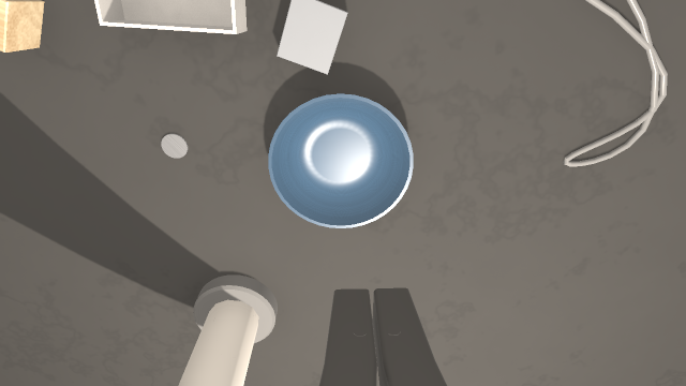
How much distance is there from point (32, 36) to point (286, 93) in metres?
0.197

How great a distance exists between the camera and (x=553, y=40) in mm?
301

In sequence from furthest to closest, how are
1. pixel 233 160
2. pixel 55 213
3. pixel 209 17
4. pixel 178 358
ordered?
pixel 178 358, pixel 55 213, pixel 233 160, pixel 209 17

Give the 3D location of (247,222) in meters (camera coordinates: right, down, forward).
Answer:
(-0.097, 0.030, 0.377)

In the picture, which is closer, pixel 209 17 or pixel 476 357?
pixel 209 17

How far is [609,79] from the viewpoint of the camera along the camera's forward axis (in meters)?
0.315

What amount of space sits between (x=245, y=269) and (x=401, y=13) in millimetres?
292

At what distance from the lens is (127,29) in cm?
29.5

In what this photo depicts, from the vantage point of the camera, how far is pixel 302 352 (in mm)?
463

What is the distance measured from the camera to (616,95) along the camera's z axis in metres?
0.321

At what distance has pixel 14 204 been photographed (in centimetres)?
36.5

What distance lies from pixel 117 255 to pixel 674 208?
57.3cm

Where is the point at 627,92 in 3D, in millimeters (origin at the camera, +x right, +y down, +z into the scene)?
(244, -86, 320)

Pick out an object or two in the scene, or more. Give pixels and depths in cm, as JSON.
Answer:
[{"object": "block", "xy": [312, 33], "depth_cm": 27.6}, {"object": "coin", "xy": [174, 146], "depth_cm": 33.7}, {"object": "bowl", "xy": [340, 161], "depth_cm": 34.3}]

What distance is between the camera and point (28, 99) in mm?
319

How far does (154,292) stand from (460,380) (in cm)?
39.5

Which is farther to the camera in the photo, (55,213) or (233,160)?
(55,213)

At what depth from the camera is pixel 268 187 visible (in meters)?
0.359
